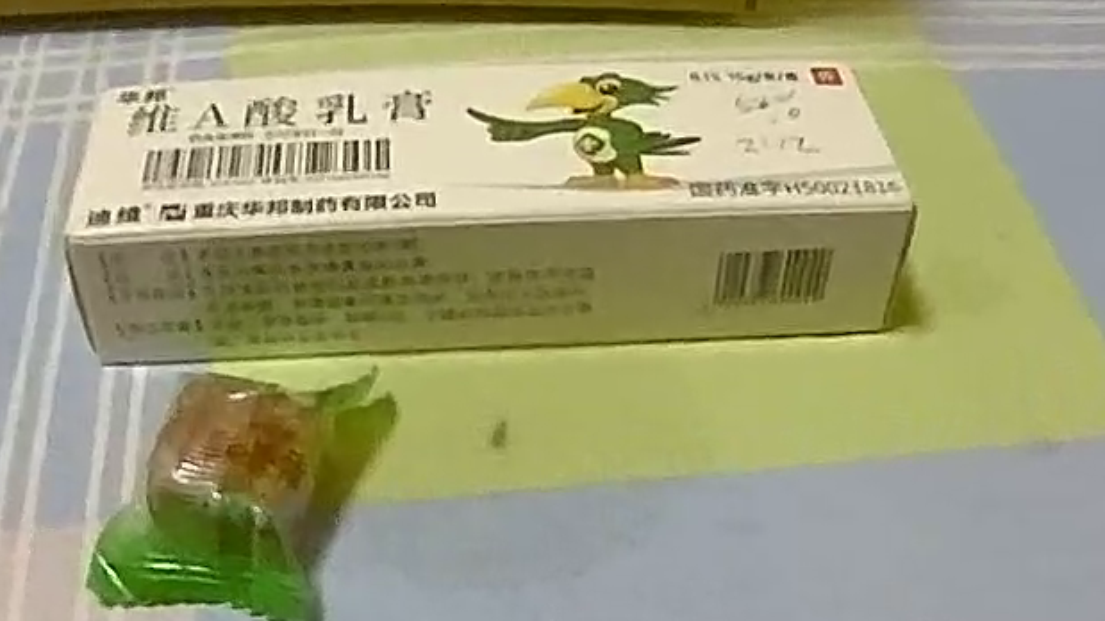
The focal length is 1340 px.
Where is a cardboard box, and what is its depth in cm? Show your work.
Position in the image: (622, 200)
Opposite edges: (69, 221), (905, 186)
Size in pixels = √((905 − 69)² + (221 − 186)²) = 837 px
True size ≈ 12.5 cm
Distance = focal length × true size ÷ size in pixels = 1340 × 12.5 ÷ 837 = 20.0 cm
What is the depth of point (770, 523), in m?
0.183
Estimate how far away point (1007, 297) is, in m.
0.210
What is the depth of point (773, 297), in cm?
20.0
